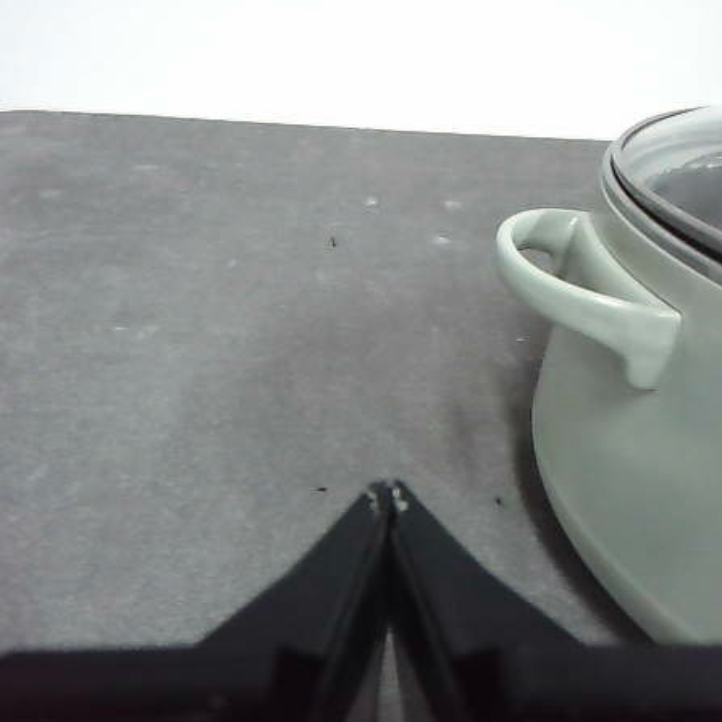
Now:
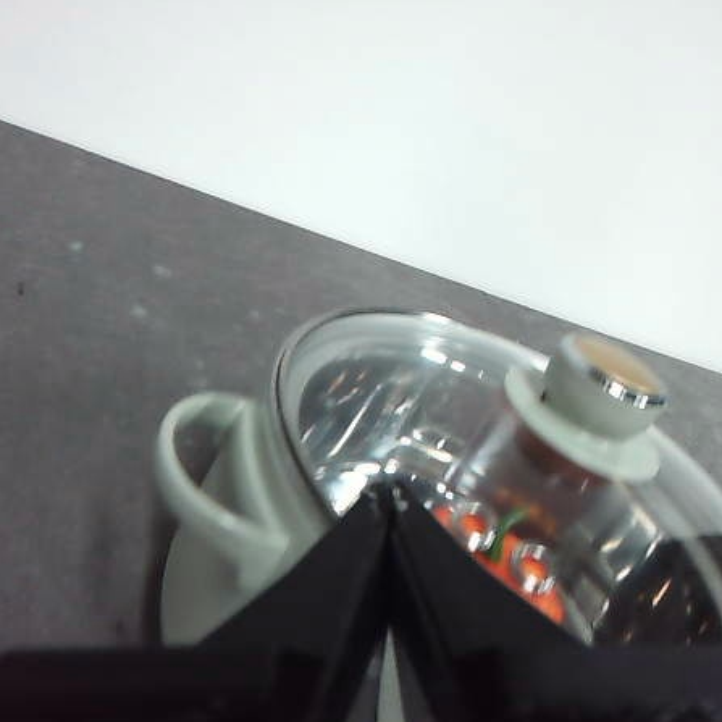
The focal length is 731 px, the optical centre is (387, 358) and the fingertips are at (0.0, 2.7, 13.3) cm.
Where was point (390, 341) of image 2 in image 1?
out of view
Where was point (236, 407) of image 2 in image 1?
[572, 220]
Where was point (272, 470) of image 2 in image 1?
[638, 252]
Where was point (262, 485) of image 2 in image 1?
[630, 274]
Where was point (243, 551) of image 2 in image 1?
[626, 332]
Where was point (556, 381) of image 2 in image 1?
out of view
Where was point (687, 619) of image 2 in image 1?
out of view
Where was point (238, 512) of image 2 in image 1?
[611, 296]
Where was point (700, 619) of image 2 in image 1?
out of view
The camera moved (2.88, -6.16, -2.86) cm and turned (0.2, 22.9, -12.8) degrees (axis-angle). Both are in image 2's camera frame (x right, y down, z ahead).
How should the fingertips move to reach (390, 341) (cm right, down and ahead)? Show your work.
In image 1: out of view, so can't triangulate
Depth ≈ 36.7 cm
Right of the camera = (x - centre x) × depth / focal length = (390 - 387) × 36.7 / 731 = 0.2 cm
Down from the camera = (y - centre y) × depth / focal length = (341 - 358) × 36.7 / 731 = -0.9 cm
Offset = (right, down, depth) - fingertips = (0.2, -0.9, 36.7) - (0.0, 2.7, 13.3) = (0.2, -3.6, 23.4) cm
Between the fingers? no
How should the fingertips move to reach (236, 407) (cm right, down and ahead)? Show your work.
In image 1: (572, 220)
Lens distortion: small
Without the rotation = (572, 220) rotated by (-0.2, -22.9, 12.8) degrees = (303, 237)
Shift in y = 237 - 407 = -170 px
Pixels from centre = 237 - 358 = -121 px
Depth = (focal length × move down - pixels from centre × move ahead) / shift = (731 × (-6.16) - (-121) × (-2.86)) / (-170) = (-4502.96 - 346.06) / (-170) = -4849.02 / (-170) = 28.5 cm
Right of the camera = (x - centre x) × depth / focal length = (236 - 387) × 28.5 / 731 = -5.9 cm
Down from the camera = (y - centre y) × depth / focal length = (407 - 358) × 28.5 / 731 = 1.9 cm
Offset = (right, down, depth) - fingertips = (-5.9, 1.9, 28.5) - (0.0, 2.7, 13.3) = (-5.9, -0.8, 15.2) cm
Between the fingers? no
